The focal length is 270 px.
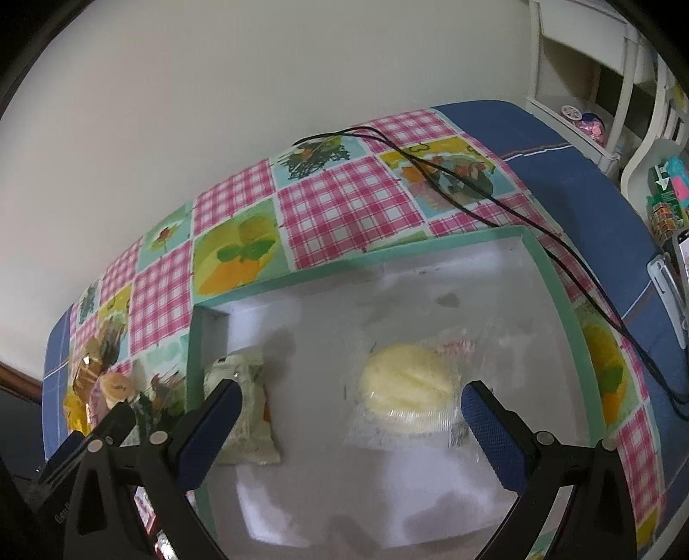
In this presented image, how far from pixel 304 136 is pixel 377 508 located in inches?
16.71

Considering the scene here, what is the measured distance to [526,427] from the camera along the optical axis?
0.216 ft

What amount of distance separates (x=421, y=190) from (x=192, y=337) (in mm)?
250

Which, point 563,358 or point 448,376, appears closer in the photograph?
point 448,376

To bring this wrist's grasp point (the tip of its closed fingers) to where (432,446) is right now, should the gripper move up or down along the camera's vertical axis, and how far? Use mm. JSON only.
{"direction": "down", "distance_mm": 57}

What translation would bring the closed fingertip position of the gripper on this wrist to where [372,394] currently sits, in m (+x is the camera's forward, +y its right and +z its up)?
(0.003, 0.011, -0.011)

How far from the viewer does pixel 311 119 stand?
0.301 metres

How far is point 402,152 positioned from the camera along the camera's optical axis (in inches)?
10.26

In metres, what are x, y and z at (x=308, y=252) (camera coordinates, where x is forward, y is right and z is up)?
(0.234, -0.036, 0.045)

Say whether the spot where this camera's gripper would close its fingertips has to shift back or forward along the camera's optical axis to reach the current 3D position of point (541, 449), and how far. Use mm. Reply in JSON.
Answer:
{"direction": "back", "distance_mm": 75}

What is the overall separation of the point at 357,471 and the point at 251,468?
82mm

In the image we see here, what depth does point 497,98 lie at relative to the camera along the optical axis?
313 millimetres

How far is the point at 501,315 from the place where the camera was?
6.83 inches

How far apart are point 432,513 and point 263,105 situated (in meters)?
0.451

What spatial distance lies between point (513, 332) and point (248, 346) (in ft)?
0.682

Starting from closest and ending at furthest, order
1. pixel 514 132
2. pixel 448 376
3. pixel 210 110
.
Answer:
pixel 448 376 → pixel 210 110 → pixel 514 132

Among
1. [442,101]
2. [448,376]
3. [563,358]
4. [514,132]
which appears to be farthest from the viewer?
[442,101]

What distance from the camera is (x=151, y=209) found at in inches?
12.12

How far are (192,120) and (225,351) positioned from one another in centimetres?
29.6

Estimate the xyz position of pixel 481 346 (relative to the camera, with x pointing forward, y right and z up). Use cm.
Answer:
(16.9, 9.3, -3.0)

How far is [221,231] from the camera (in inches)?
10.82

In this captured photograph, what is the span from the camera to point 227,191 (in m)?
0.306

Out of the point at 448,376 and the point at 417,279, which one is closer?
the point at 448,376

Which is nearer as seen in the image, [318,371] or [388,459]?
[388,459]

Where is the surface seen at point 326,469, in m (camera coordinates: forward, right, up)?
(0.156, -0.016, -0.114)

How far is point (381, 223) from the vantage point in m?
0.230

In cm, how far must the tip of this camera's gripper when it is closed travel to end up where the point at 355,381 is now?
5.3
